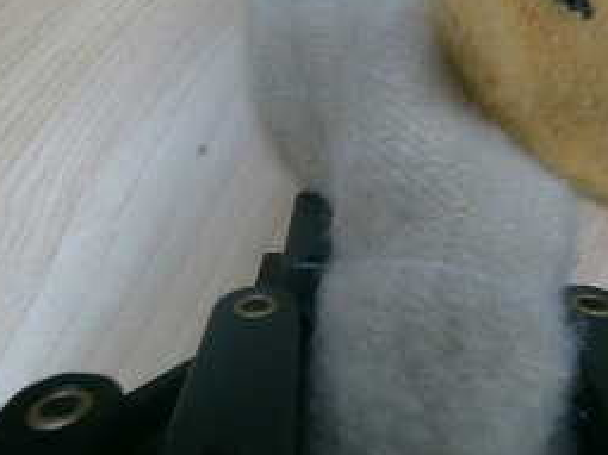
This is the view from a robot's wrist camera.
- distance camera the plush toy @ (449, 246)
A. 7.0 cm
B. 10.8 cm
- A
- distance camera the surface at (559, 279)
A. 7.1 cm
B. 26.1 cm
C. 13.6 cm
D. 50.2 cm
- A
- distance camera the surface at (451, 60)
A. 17.3 cm
B. 7.6 cm
C. 26.1 cm
D. 11.4 cm
- B
